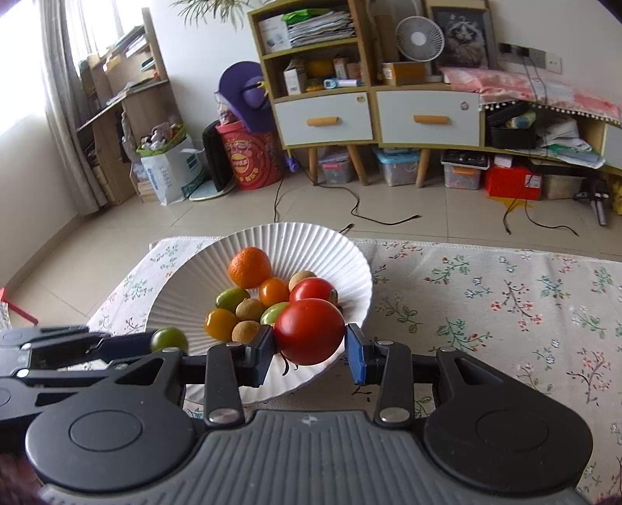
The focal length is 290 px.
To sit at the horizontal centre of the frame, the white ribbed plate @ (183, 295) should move right.
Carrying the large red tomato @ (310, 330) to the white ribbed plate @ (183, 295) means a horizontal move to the left in the frame.
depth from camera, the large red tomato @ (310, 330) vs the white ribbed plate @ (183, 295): closer
